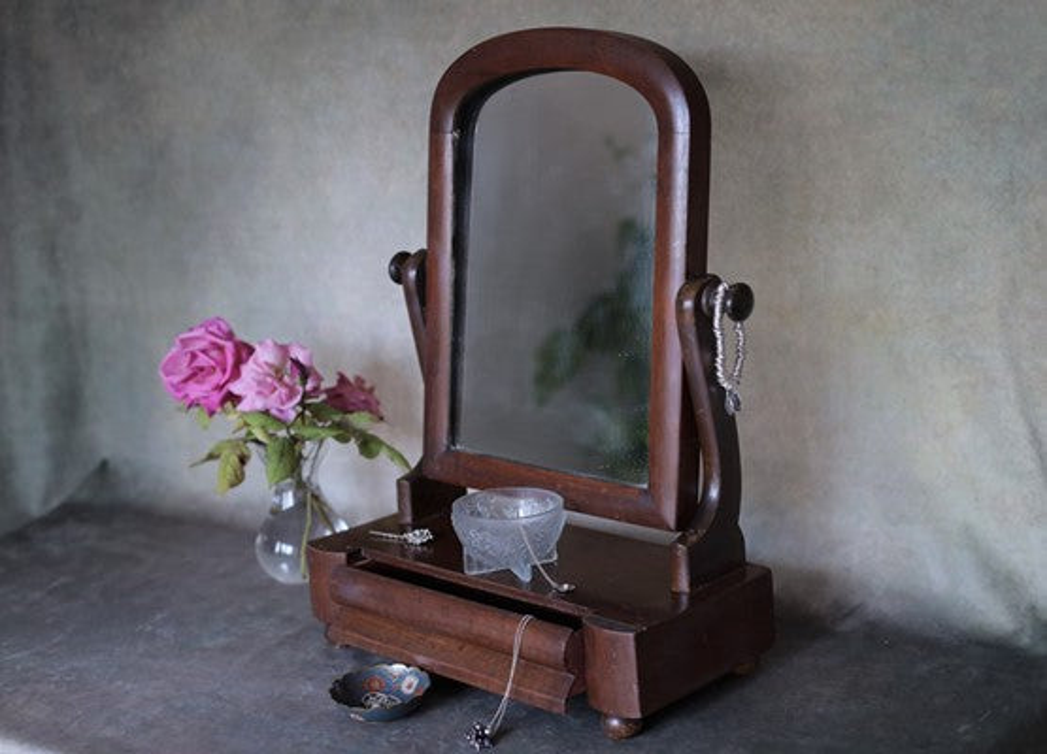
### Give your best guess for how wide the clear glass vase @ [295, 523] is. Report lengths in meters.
0.07 meters.

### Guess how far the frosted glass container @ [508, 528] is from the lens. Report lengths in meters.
1.60 meters.

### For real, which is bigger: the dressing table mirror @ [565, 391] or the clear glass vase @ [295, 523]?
The dressing table mirror.

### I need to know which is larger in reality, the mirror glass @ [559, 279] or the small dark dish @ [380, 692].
The mirror glass.

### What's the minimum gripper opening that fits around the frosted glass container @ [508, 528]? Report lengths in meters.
0.08 meters.

